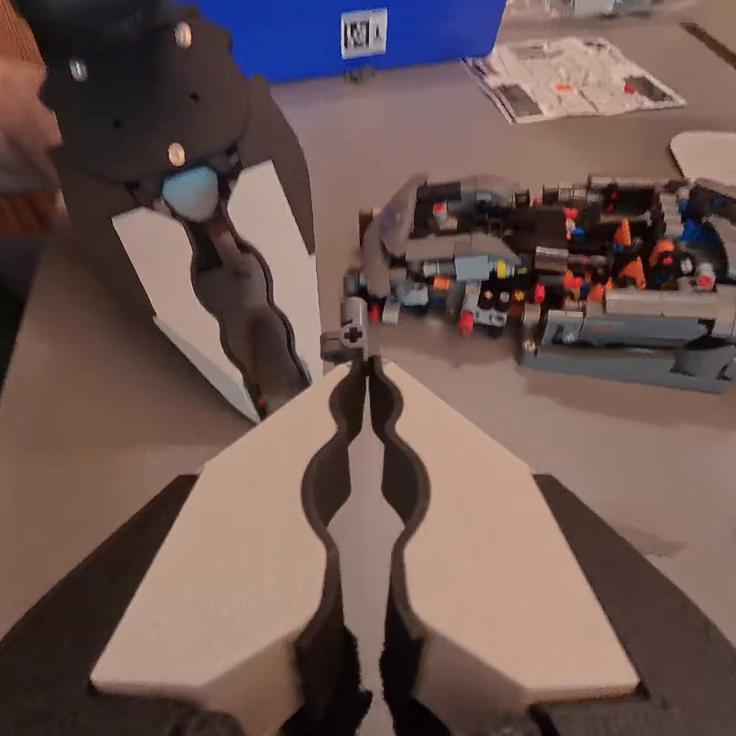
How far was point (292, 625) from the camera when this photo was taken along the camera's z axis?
0.220ft

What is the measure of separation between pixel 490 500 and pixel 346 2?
50.1 cm

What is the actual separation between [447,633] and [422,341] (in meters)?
0.245

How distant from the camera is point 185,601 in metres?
0.070

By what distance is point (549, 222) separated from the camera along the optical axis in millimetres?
308

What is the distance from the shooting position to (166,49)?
0.228 m

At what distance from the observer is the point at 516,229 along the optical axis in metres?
0.314

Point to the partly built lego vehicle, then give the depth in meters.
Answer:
(646, 284), 0.293 meters

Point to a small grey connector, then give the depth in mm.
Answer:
(348, 337), 160 mm

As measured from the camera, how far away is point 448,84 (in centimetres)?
52.4

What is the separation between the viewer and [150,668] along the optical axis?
0.062m

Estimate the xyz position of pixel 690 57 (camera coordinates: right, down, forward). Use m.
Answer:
(0.309, -0.290, 0.580)

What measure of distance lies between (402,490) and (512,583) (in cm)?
3.4

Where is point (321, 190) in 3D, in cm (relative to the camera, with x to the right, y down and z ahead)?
(-3.2, -11.6, 40.3)

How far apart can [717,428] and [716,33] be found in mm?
545

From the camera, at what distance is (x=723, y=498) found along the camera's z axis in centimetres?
24.6

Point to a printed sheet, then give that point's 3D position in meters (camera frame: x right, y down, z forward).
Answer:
(572, 88), at (0.177, -0.236, 0.522)
